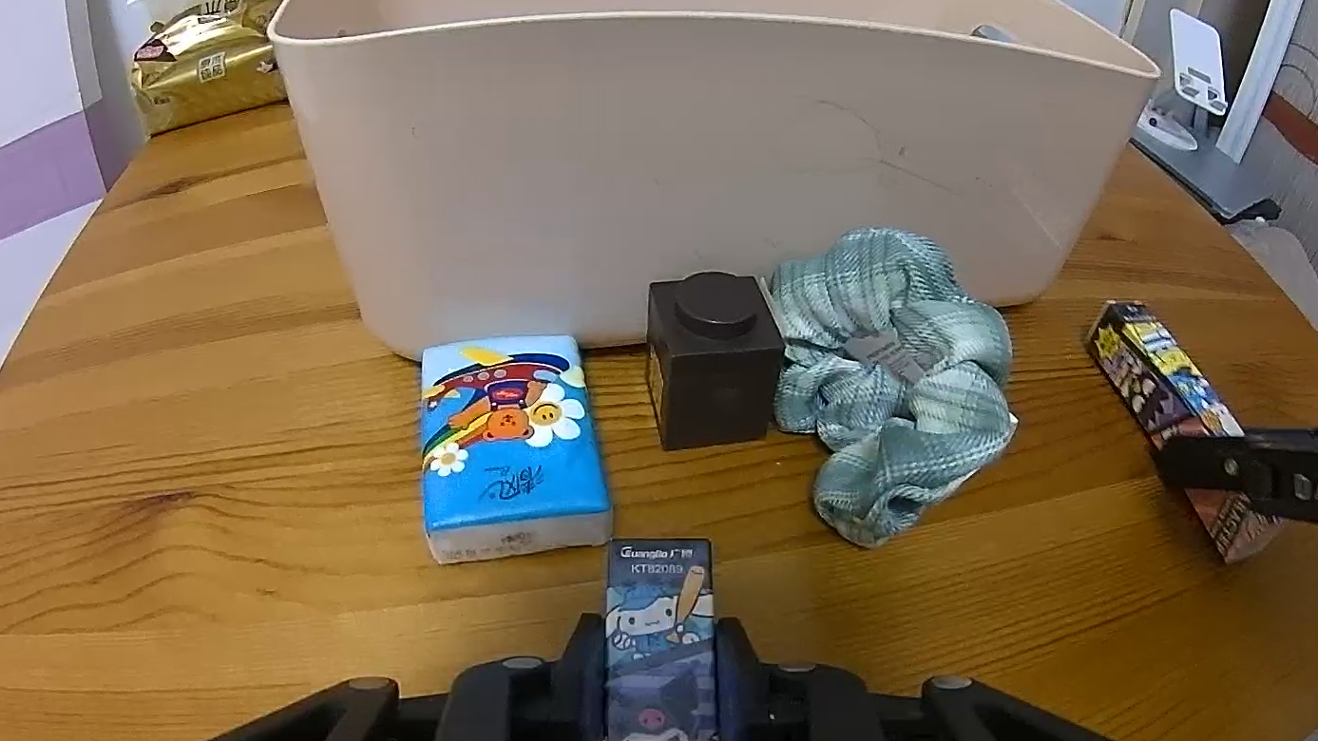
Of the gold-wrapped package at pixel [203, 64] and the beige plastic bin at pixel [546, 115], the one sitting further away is the gold-wrapped package.
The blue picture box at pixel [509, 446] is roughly 5 centimeters across.
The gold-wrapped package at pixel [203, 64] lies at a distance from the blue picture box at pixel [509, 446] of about 40 centimeters.
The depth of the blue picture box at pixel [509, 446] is 18 centimeters.
